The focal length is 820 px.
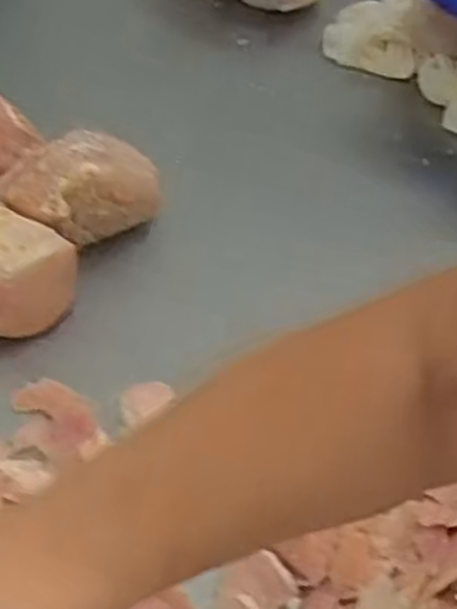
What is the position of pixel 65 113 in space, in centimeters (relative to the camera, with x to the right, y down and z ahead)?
(-21.0, -24.6, 103.4)

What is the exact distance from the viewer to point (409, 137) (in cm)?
87.5

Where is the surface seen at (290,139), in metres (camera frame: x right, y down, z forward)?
(0.069, -0.182, 0.898)

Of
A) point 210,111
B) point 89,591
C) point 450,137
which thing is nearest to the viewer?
point 89,591

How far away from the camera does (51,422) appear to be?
2.084ft

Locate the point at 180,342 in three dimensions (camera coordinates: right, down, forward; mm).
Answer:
(-43, 34, 748)

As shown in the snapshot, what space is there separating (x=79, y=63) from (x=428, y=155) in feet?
1.61

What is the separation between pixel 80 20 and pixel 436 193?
1.828 ft

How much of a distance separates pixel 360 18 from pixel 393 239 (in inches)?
12.51

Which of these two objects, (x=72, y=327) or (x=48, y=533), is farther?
(x=72, y=327)

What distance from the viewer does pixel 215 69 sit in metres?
1.03

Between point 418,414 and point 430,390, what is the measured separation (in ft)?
0.03

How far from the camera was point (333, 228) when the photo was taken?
854mm

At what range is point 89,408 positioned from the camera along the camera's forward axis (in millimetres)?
646

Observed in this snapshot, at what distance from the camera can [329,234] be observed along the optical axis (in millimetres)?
856

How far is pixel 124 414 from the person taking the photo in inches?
25.01

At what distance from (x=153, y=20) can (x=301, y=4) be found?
20.0cm

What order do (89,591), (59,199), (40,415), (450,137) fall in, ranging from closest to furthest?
(89,591)
(40,415)
(59,199)
(450,137)

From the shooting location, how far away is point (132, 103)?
1.03 meters

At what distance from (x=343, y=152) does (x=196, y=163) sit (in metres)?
0.20

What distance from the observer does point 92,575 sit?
310 mm

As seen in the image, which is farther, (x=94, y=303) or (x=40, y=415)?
(x=94, y=303)

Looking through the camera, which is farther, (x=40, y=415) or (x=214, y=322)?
(x=214, y=322)
